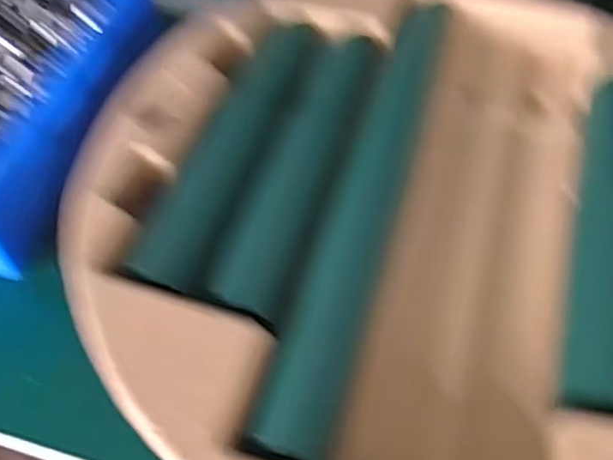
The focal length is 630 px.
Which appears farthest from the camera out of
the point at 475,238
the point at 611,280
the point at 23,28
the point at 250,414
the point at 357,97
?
the point at 23,28

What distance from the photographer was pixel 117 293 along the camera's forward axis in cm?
25.2

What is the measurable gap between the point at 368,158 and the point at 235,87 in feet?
0.26

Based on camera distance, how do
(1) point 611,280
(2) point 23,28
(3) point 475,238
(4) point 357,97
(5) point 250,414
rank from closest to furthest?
(5) point 250,414 < (1) point 611,280 < (3) point 475,238 < (4) point 357,97 < (2) point 23,28

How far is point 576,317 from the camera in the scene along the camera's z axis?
25.8 cm

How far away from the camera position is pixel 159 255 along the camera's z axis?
0.27m

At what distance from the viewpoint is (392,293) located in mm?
272

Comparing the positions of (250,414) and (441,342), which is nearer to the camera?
(250,414)

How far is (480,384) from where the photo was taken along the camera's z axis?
0.25 metres

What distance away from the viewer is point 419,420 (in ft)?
0.80

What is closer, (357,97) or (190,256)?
(190,256)

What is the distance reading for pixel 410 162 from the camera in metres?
0.32

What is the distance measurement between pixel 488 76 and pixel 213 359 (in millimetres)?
232

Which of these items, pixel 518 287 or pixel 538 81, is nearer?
pixel 518 287

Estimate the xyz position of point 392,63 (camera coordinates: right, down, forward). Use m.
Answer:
(0.049, -0.095, 0.353)

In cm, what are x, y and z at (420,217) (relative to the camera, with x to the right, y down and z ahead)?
(5.4, -0.6, 29.7)

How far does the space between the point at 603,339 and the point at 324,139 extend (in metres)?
0.15

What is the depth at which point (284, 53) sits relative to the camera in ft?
1.13

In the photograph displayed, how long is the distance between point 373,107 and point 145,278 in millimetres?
150

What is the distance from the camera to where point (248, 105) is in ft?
1.03

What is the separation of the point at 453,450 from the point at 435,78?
0.682 feet

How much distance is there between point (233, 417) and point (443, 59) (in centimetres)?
24.1

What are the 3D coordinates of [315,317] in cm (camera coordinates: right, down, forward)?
(0.4, 3.5, 25.6)
